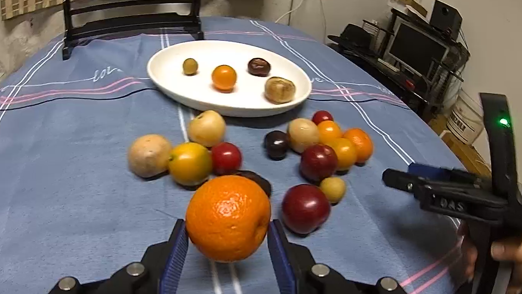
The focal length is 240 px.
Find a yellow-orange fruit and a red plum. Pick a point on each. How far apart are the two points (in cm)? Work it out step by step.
Yellow-orange fruit: pixel (189, 163), depth ≈ 19.4 cm
Red plum: pixel (306, 207), depth ≈ 17.2 cm
Gap in the image plane ≈ 9.7 cm
Depth gap = 19.4 - 17.2 = 2.2 cm
Distance = sqrt(gap in the image plane^2 + depth gap^2) = sqrt(9.7^2 + 2.2^2) = 9.9 cm
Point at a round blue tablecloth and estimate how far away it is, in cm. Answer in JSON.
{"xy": [34, 170], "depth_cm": 19.3}
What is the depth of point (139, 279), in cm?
6.9
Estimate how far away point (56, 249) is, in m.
0.14
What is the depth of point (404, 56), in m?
1.13
